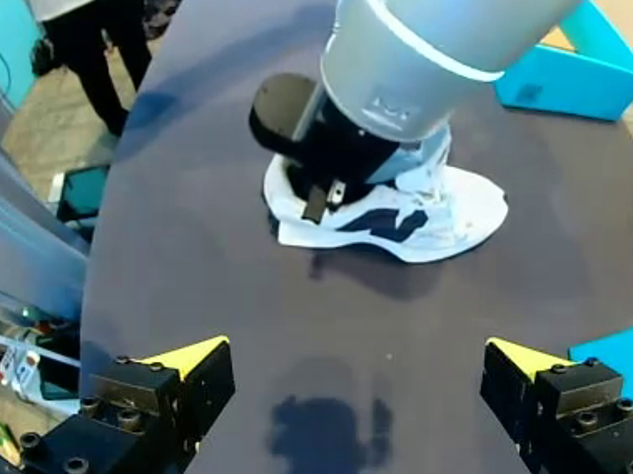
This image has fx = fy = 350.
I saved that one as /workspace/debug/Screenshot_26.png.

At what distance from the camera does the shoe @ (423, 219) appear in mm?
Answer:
approx. 368 mm
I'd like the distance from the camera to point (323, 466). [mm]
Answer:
approx. 330 mm
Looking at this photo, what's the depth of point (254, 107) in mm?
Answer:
approx. 261 mm
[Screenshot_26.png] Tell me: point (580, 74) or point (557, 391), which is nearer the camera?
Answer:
point (557, 391)
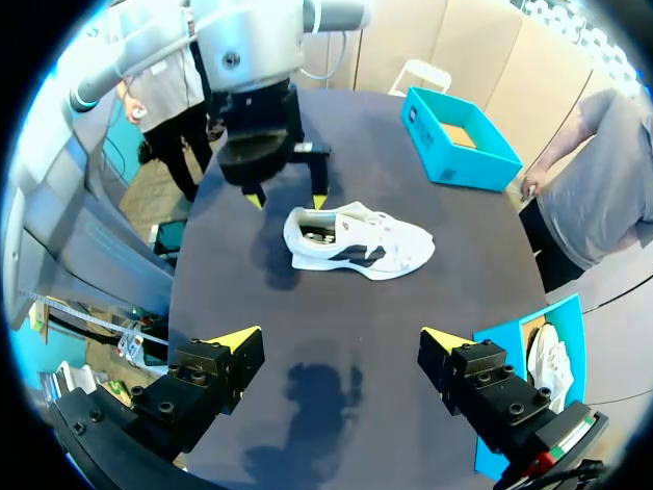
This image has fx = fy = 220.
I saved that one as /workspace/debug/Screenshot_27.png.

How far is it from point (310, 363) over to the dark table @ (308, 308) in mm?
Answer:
approx. 102 mm
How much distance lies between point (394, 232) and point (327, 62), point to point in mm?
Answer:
approx. 2073 mm
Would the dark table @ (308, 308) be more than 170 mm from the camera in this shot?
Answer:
yes
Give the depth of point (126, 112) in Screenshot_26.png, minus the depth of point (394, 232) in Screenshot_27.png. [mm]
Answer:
1031 mm
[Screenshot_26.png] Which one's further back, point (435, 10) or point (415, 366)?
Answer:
point (415, 366)
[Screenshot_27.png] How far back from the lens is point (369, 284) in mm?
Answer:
approx. 412 mm
